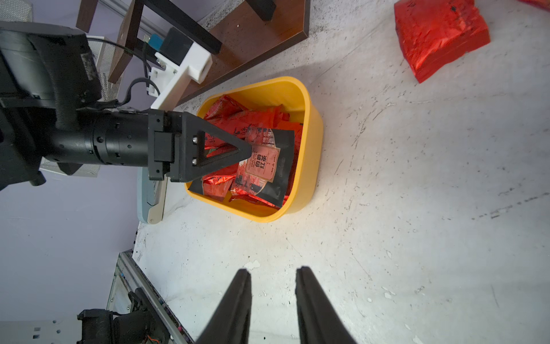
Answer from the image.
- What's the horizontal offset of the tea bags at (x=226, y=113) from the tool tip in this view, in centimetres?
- It comes to 7.6 centimetres to the left.
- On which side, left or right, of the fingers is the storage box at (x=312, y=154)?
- Should be right.
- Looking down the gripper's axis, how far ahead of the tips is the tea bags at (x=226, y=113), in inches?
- 10.1 inches forward.
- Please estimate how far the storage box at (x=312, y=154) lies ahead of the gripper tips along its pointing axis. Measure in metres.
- Approx. 0.144 metres.
